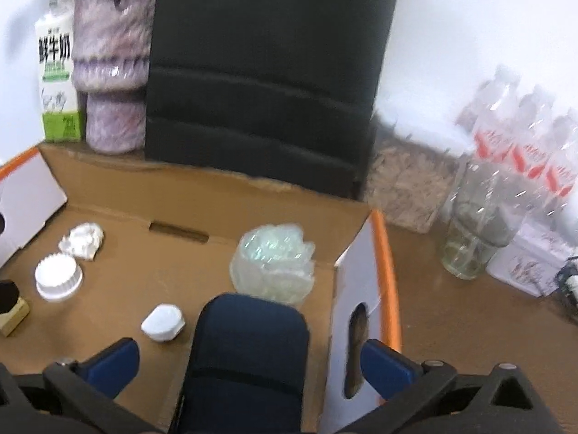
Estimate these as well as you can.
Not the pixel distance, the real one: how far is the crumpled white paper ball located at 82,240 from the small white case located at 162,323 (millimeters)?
Approximately 112 mm.
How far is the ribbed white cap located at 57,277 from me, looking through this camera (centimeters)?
Approximately 23.6 cm.
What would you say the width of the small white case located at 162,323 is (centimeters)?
Approximately 3.0 cm.
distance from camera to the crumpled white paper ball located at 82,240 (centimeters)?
Approximately 26.7 cm.
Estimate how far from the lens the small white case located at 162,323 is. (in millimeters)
Approximately 224 mm.
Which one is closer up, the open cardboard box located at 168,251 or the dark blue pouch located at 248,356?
The dark blue pouch.
